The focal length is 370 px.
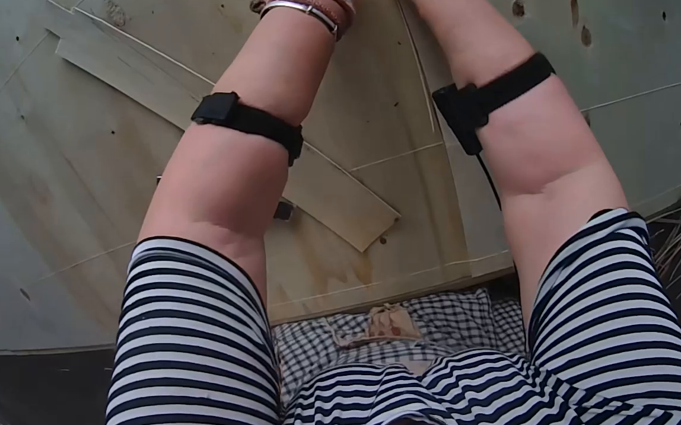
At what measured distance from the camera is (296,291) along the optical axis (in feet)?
2.008

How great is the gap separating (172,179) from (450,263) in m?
0.452

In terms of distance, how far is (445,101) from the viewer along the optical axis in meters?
0.322

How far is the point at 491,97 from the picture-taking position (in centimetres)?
25.8

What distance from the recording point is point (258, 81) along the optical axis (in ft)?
0.792

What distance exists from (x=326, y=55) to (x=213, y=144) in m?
0.121

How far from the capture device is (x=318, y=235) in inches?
21.52

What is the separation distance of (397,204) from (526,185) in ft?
0.885

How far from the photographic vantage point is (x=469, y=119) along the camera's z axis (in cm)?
29.5

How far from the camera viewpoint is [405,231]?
533mm

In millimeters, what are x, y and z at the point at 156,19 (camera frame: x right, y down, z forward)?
(-222, -244, 366)

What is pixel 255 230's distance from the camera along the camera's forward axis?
262 millimetres

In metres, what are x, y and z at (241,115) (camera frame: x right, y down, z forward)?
(-0.068, -0.068, 0.243)

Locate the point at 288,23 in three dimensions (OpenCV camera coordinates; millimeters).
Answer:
(-38, -148, 256)

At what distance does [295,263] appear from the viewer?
579 mm

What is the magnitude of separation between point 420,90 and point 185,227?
1.059 feet

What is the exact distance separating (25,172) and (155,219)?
0.537 m
